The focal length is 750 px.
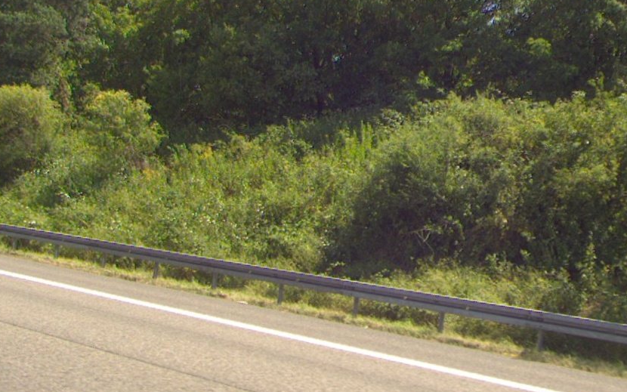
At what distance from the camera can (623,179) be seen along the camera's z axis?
17.4 meters

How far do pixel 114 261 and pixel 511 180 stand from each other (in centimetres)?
1159

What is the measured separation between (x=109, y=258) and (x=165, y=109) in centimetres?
1119

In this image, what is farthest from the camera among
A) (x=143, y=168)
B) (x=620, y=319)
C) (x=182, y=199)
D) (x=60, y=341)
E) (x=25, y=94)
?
(x=25, y=94)

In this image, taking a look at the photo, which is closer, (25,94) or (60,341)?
(60,341)

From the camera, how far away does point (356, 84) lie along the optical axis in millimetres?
31538

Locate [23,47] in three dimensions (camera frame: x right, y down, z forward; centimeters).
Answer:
(-1309, -642, 3584)

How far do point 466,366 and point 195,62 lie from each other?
27.7 meters

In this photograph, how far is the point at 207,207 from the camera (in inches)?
910

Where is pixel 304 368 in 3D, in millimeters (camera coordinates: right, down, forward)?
(-98, 1958, 8719)

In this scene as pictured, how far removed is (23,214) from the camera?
85.7ft

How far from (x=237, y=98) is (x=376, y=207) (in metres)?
11.5

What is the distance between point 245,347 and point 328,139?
17.4 m

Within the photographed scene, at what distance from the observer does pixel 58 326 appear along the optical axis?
32.0 feet

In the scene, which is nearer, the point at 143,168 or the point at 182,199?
the point at 182,199

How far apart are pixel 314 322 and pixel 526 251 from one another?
6914 millimetres

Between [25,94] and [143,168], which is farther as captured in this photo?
[25,94]

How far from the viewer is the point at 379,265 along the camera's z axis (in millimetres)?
19277

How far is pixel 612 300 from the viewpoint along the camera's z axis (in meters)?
14.4

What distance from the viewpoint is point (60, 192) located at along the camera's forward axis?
27658 millimetres

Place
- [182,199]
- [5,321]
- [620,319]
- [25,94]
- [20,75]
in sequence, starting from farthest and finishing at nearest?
1. [20,75]
2. [25,94]
3. [182,199]
4. [620,319]
5. [5,321]

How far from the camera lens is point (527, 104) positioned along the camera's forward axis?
2100cm

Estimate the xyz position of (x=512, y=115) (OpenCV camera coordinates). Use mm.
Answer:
(5700, -2211, 21028)
